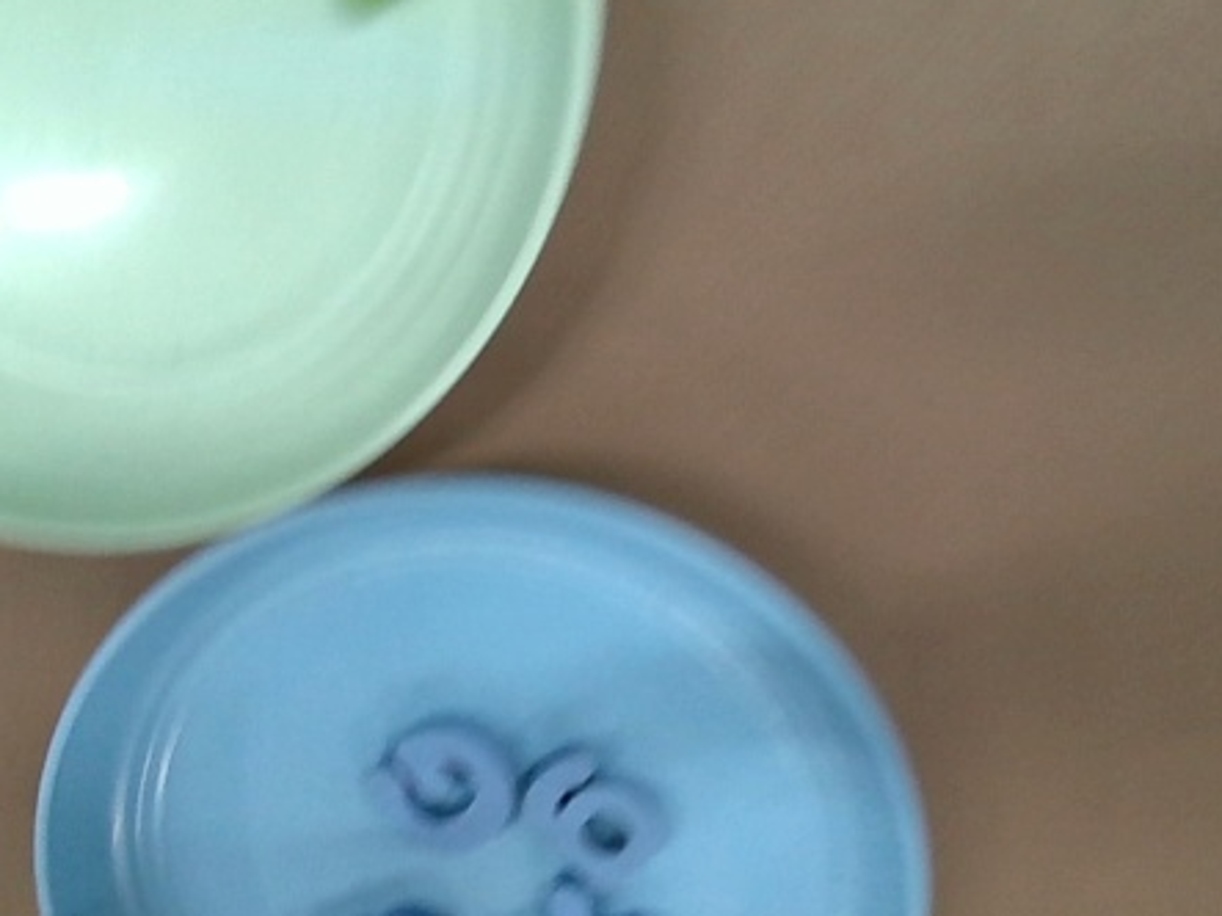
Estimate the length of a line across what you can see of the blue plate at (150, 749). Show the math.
True span: about 19.6 cm
Opposite edges: (37, 860), (928, 860)
Span in the image = 928 - 37 = 891 px
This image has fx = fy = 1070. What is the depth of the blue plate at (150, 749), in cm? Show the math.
Distance from the camera = focal length * true span / span in the image = 1070 * 19.6 / 891 = 23.5 cm
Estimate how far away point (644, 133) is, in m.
0.21
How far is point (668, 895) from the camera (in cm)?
25.5
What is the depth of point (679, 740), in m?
0.24
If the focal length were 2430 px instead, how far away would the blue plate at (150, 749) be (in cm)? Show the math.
Distance from the camera = focal length * true span / span in the image = 2430 * 19.6 / 891 = 53.5 cm
